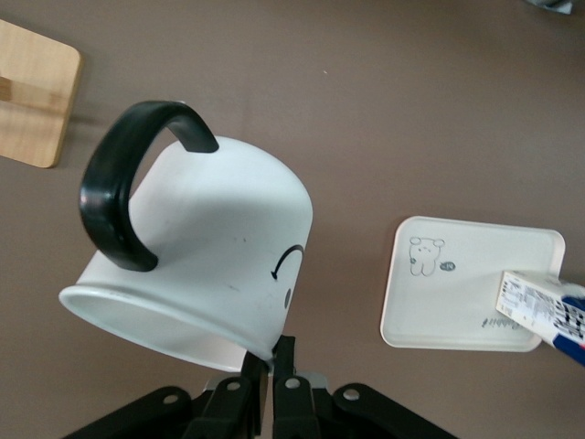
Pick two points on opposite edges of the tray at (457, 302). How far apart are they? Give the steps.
True size ≈ 21.9 cm
Edges: (465, 349), (479, 222)
Size in pixels = √((479 - 465)² + (349 - 222)²) = 128 px
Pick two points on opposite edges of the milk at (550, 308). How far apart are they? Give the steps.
True size ≈ 8.7 cm
Edges: (535, 333), (567, 283)
Size in pixels = √((567 - 535)² + (333 - 283)²) = 59 px
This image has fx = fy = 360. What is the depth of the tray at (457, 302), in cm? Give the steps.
Depth = focal length × true size / size in pixels = 360 × 21.9 / 128 = 61.6 cm
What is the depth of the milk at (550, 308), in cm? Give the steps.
Depth = focal length × true size / size in pixels = 360 × 8.7 / 59 = 53.1 cm
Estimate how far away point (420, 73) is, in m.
0.52
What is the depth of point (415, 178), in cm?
54.8
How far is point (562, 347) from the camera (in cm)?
49.6
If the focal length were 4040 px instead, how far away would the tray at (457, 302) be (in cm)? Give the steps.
Depth = focal length × true size / size in pixels = 4040 × 21.9 / 128 = 691.2 cm
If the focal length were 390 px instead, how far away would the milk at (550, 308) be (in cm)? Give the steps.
Depth = focal length × true size / size in pixels = 390 × 8.7 / 59 = 57.5 cm
